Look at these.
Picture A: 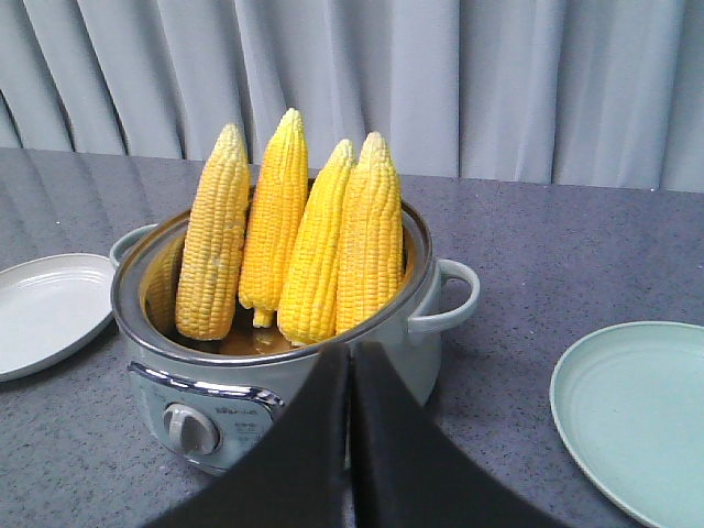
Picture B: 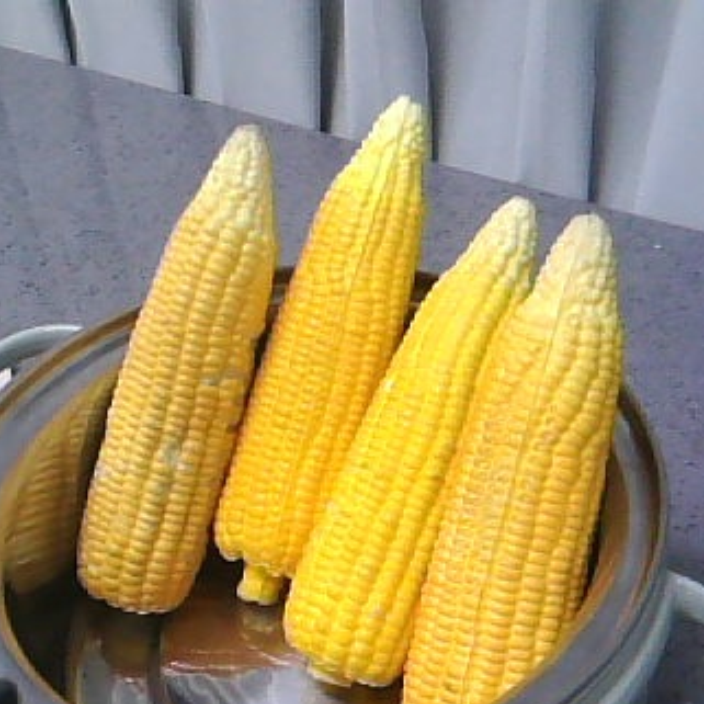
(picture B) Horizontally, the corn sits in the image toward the left.
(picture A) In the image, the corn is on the left.
